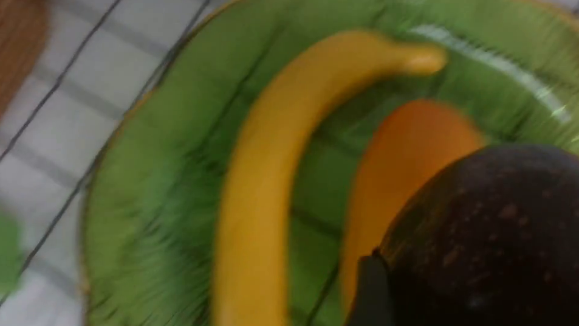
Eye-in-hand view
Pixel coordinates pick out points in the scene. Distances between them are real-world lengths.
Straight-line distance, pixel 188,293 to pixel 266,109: 98 millimetres.
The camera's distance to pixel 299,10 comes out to 304 millimetres.
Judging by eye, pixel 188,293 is 271 millimetres from the camera.
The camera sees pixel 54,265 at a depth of 313 millimetres.
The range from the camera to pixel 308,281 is 275 millimetres.
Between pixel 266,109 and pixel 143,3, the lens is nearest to pixel 266,109.
